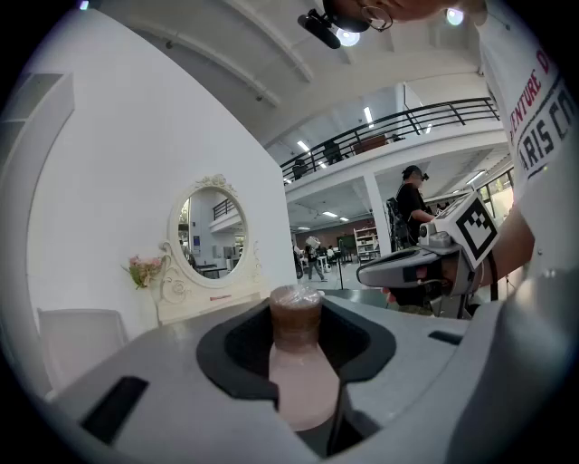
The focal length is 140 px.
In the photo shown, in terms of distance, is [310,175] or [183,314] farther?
[310,175]

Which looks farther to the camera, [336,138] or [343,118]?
[343,118]

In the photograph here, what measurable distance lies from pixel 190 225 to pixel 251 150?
0.920m

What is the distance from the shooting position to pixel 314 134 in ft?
14.194

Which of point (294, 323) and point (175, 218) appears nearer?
point (294, 323)

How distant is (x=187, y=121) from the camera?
667 millimetres

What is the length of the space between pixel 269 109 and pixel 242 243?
482.0 centimetres

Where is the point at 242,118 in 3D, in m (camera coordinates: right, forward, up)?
(-1.608, 3.751, 3.834)

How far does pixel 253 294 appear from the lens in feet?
2.625

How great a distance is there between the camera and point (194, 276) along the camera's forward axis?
61.8 cm

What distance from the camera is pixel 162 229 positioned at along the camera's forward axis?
53.3 centimetres

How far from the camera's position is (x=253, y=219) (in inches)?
41.21

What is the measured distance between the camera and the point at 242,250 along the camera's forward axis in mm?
955

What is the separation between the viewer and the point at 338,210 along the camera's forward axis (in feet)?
17.380

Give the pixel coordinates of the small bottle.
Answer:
(298, 381)

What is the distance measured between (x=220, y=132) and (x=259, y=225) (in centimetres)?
83.7

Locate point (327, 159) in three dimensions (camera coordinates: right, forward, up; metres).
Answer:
(1.029, 3.498, 2.003)

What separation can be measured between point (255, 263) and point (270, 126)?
16.324 feet
